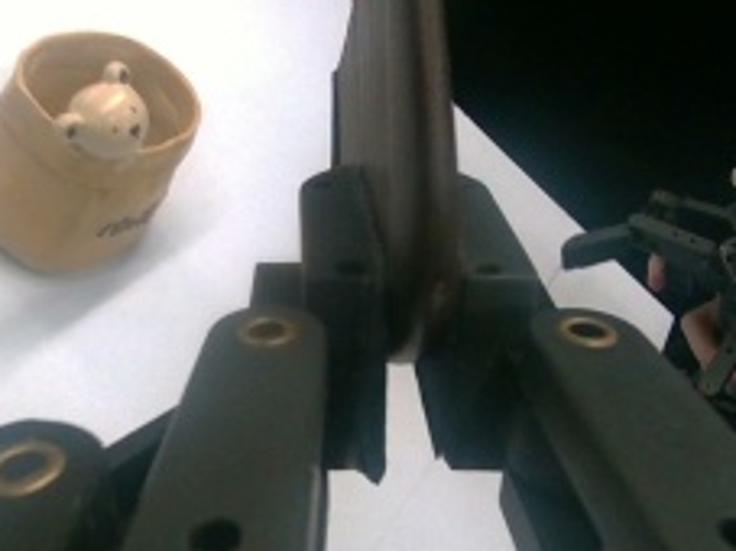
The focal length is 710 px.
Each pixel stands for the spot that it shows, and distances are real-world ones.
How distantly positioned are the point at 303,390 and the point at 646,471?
3.2 cm

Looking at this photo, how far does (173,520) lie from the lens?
5.2cm

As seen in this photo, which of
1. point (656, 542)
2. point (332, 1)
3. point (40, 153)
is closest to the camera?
point (656, 542)

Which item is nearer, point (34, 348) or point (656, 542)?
point (656, 542)

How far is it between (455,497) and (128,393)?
0.176m

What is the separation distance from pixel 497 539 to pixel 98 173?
10.39 inches

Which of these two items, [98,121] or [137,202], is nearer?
[98,121]

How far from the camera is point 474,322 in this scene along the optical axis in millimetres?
82

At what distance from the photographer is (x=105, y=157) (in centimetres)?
25.1

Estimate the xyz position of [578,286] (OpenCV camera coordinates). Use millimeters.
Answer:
(163, 9, 552)

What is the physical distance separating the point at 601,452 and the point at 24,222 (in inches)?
10.87

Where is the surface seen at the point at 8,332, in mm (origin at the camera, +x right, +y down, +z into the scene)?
(-148, 23, 282)

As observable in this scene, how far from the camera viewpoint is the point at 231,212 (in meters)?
0.392

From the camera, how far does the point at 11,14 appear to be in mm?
384

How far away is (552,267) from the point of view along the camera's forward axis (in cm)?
54.7

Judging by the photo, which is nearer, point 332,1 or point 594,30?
point 332,1

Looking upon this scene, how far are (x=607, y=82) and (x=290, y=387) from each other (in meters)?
0.741

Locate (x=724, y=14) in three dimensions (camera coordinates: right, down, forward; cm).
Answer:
(33.2, -24.3, 67.2)

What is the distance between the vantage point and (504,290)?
8.3 centimetres

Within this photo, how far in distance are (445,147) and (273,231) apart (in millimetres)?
325

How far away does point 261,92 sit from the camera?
18.51 inches

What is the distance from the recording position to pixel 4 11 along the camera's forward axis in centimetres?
38.3

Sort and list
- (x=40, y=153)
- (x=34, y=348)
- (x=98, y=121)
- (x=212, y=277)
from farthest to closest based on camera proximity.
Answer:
1. (x=212, y=277)
2. (x=34, y=348)
3. (x=40, y=153)
4. (x=98, y=121)
